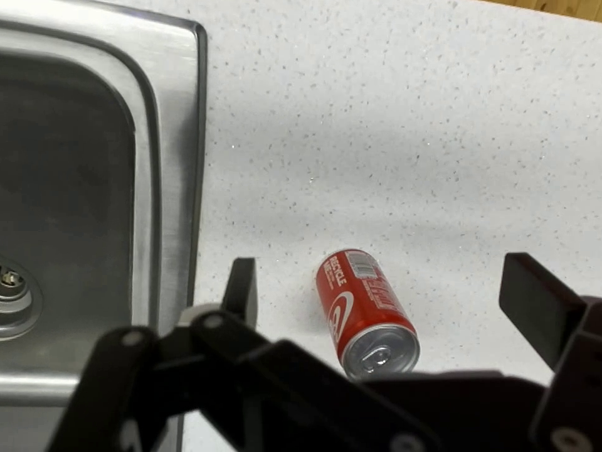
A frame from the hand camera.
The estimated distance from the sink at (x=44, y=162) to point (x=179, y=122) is 213mm.
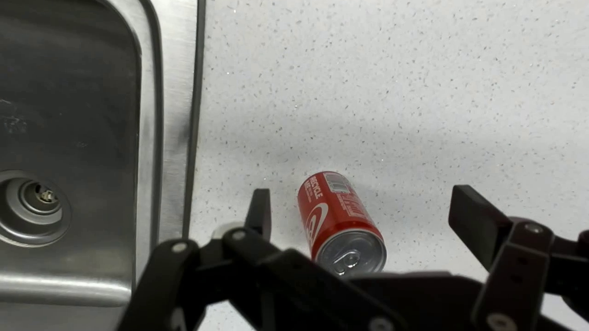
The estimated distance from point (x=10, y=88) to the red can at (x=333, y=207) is 394mm.
